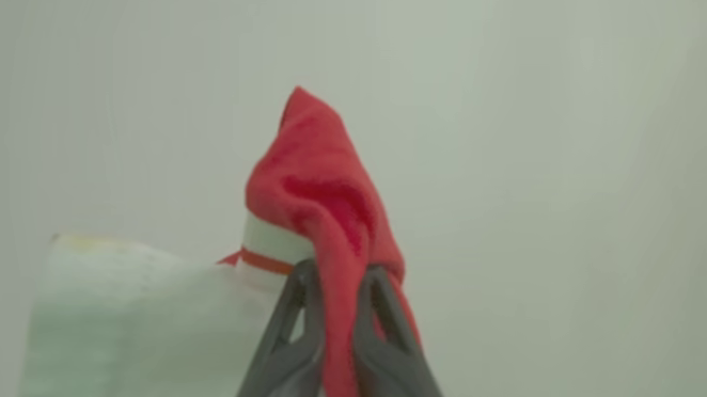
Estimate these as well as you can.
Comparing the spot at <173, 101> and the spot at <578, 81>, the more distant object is the spot at <578, 81>.
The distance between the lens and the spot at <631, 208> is 97.1cm.
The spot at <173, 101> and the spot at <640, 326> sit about 91.6cm from each other.
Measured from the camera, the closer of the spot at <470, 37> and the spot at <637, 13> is the spot at <470, 37>.
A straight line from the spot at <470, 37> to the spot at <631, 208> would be 47.7cm long.
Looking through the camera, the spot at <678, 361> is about 104.5cm away.
